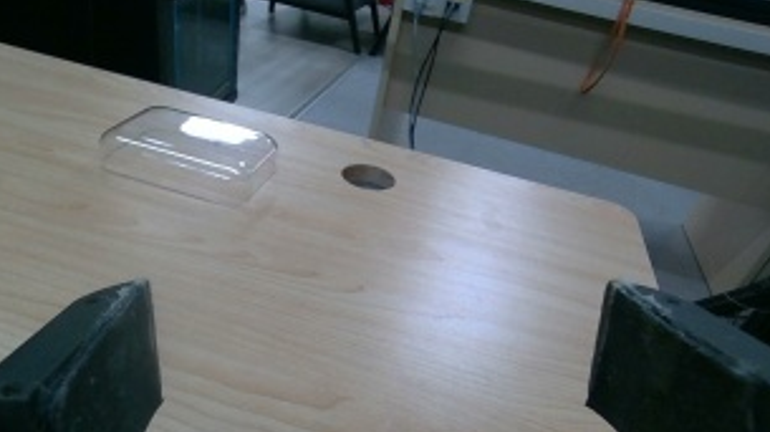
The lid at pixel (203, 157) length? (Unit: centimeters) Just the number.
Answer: 12.8
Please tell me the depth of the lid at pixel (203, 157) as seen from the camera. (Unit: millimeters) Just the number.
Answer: 428
